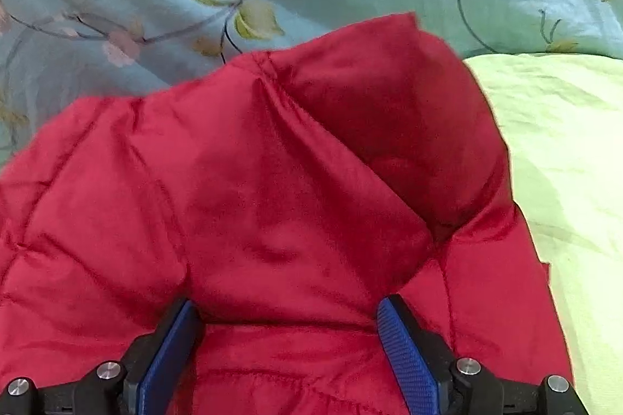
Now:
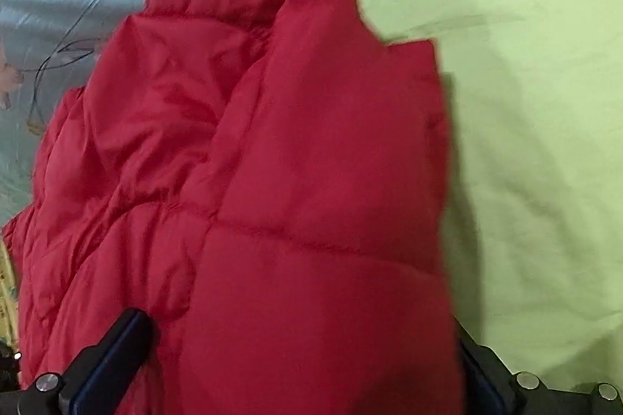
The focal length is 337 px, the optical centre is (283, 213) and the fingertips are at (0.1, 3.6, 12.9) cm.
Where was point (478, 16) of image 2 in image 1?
[566, 232]
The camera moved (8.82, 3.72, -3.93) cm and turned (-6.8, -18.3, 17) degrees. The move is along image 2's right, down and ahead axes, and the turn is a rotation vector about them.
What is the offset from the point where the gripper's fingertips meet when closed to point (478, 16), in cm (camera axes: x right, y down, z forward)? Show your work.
Match in image 1: (566, 232)
Lens distortion: too large to triangulate
Depth by eye ≈ 11.4 cm
Right of the camera ≈ 8.8 cm
Down from the camera ≈ -8.9 cm
From the fingertips = (right, down, depth) − fingertips = (8.8, -8.9, 11.4) − (0.1, 3.6, 12.9) = (8.7, -12.5, -1.5) cm
Would the fingertips close on that exact spot? no
